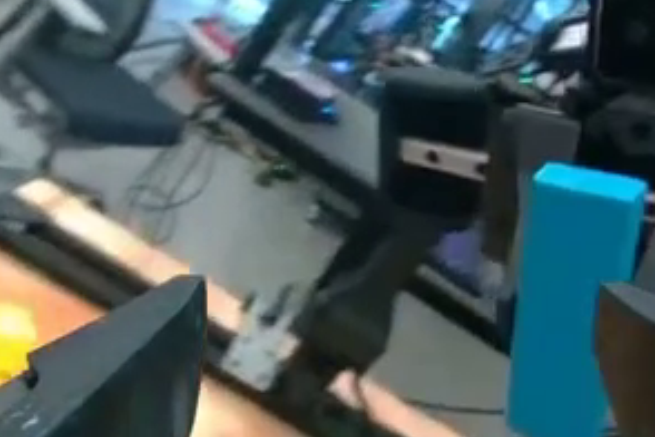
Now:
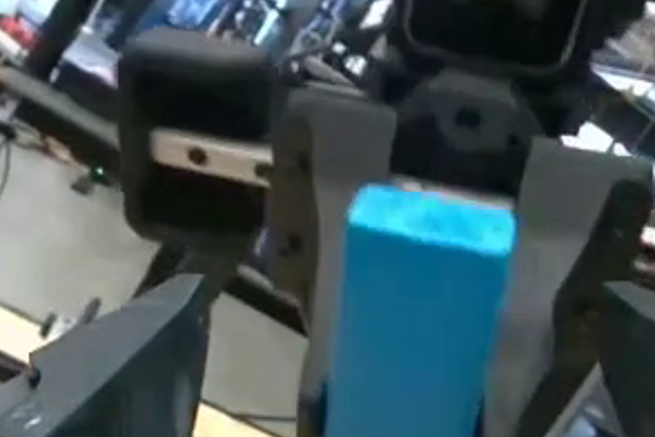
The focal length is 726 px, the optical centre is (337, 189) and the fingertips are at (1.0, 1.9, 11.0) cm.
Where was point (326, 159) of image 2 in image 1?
[526, 158]
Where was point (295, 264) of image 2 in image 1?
[500, 238]
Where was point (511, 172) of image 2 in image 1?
out of view
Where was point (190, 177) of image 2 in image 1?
[425, 172]
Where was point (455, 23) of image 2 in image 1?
[633, 60]
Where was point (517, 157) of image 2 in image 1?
out of view
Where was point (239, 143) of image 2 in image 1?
[464, 148]
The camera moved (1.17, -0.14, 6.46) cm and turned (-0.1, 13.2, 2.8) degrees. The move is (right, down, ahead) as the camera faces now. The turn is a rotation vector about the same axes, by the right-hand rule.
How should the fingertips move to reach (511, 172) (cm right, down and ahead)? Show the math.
Match in image 1: out of view, so can't triangulate
Depth ≈ 18.7 cm
Right of the camera = (x − centre x) × depth / focal length = (511 − 337) × 18.7 / 726 = 4.5 cm
Down from the camera = (y − centre y) × depth / focal length = (172 − 189) × 18.7 / 726 = -0.4 cm
From the fingertips = (right, down, depth) − fingertips = (4.5, -0.4, 18.7) − (1.0, 1.9, 11.0) = (3.5, -2.3, 7.7) cm
Is that point where the fingertips would close? no
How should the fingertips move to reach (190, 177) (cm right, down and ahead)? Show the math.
Match in image 1: (425, 172)
Lens distortion: small
With the camera's turn undone = (425, 172) rotated by (0.1, -13.2, -2.8) degrees = (256, 171)
Shift in x = 256 − 190 = 66 px
Pixels from centre = 256 − 337 = -81 px
Depth = (focal length × move right − pixels from centre × move ahead) / shift = (726 × 1.17 − (-81) × 6.46) / 66 = (849.42 − (-523.26)) / 66 = 1372.68 / 66 = 20.8 cm
Right of the camera = (x − centre x) × depth / focal length = (190 − 337) × 20.8 / 726 = -4.2 cm
Down from the camera = (y − centre y) × depth / focal length = (177 − 189) × 20.8 / 726 = -0.3 cm
From the fingertips = (right, down, depth) − fingertips = (-4.2, -0.3, 20.8) − (1.0, 1.9, 11.0) = (-5.2, -2.2, 9.8) cm
Is that point where the fingertips would close? no
